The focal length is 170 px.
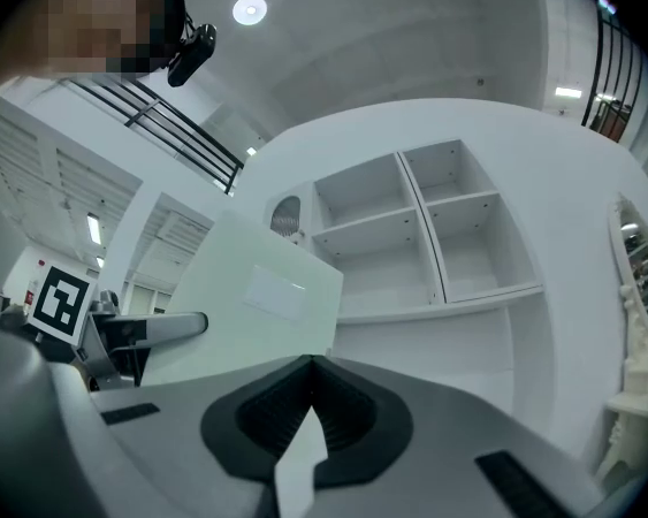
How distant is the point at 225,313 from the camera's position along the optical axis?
17.7cm

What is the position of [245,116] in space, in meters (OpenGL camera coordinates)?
(-1.487, 2.836, -2.694)

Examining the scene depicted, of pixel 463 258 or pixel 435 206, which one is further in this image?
pixel 463 258

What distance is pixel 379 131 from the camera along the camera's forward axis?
1.149 meters

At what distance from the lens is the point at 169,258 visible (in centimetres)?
275.4

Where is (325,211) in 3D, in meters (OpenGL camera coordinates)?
(0.007, 0.245, -0.875)

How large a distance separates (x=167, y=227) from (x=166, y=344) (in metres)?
2.778

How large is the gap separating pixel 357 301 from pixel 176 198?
6.265 feet

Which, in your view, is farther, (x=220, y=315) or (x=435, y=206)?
(x=435, y=206)

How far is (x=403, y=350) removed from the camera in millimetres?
581

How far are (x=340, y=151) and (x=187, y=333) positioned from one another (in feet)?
4.825

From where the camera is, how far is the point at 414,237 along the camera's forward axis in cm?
66.7

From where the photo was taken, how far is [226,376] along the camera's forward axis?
0.069m

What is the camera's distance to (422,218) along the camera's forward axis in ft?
1.652

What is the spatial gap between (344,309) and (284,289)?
55.6 cm

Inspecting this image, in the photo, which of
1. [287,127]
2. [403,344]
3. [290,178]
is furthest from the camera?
[287,127]

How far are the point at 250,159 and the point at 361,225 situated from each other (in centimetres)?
252.9

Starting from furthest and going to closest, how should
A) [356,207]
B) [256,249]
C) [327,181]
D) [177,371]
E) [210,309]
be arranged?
[356,207] > [327,181] > [256,249] > [210,309] > [177,371]

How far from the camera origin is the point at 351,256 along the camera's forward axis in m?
0.826

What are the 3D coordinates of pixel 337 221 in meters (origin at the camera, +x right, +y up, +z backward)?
(0.077, 0.206, -0.950)

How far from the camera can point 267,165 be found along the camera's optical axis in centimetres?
182.5

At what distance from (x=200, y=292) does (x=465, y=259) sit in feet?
2.725

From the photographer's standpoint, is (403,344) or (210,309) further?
(403,344)
